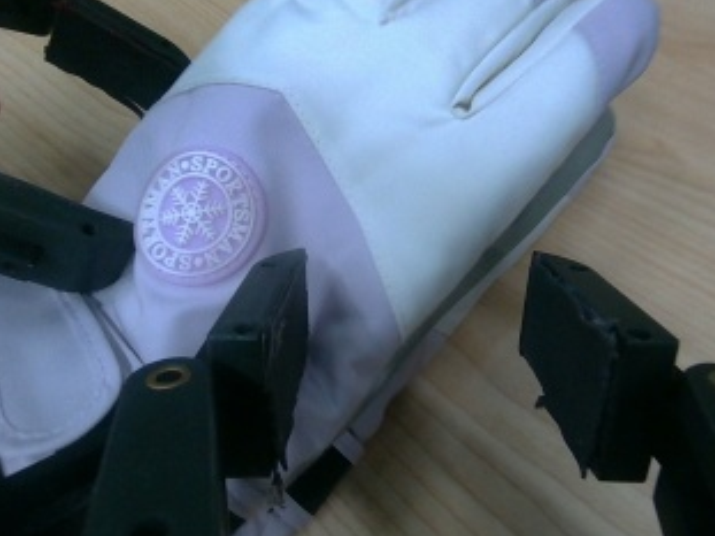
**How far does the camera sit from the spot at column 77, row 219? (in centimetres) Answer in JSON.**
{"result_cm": 11.1}

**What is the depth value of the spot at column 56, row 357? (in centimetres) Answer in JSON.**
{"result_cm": 11.7}

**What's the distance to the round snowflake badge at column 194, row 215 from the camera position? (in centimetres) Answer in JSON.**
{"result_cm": 10.2}

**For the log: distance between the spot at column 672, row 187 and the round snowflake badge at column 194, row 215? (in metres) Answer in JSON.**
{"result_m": 0.165}

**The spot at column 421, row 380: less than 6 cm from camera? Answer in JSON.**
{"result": false}

